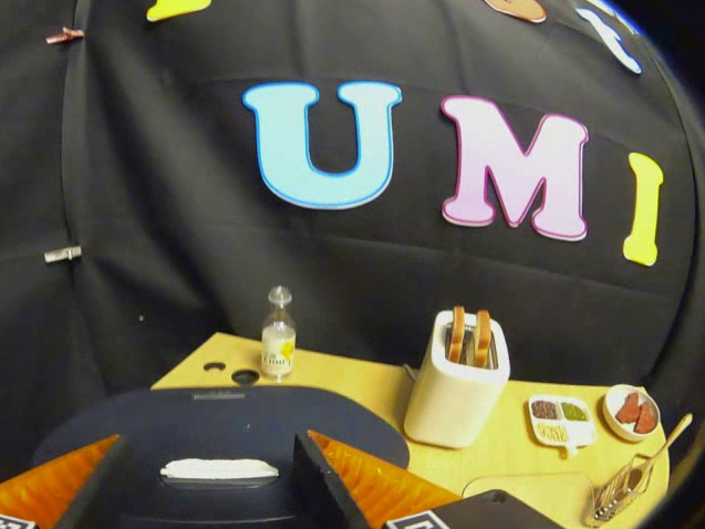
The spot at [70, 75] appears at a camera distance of 0.596 meters.
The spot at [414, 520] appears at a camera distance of 0.073 meters.
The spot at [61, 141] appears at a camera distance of 0.622 meters.
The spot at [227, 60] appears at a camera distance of 0.646 meters.
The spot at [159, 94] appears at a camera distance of 0.661 meters.
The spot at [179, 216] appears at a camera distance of 0.706 meters.
